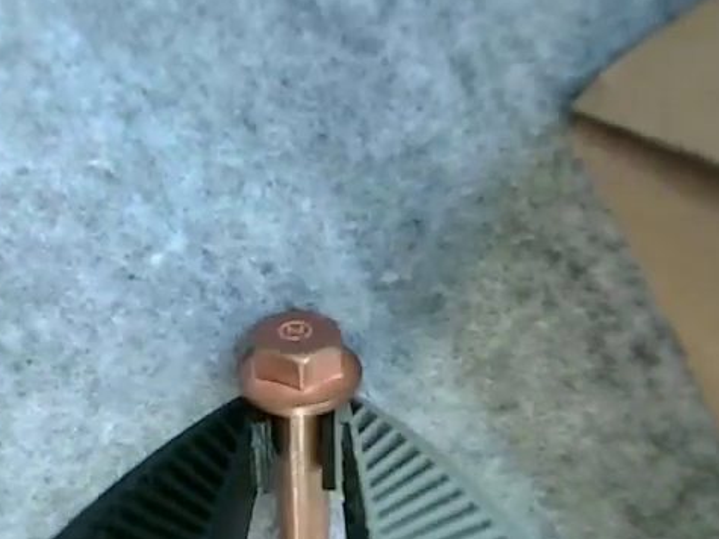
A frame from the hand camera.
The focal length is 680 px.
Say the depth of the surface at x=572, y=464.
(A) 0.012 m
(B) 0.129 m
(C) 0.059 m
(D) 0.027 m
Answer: B
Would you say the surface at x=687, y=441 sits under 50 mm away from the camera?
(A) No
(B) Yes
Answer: A
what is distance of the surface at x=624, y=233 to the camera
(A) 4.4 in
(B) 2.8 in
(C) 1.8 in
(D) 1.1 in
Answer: A
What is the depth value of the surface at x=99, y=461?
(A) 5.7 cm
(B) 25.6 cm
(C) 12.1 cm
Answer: C
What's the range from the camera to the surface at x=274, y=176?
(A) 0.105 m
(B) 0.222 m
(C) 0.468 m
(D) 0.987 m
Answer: A
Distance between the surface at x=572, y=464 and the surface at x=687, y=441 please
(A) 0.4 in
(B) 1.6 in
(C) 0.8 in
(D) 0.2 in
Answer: C
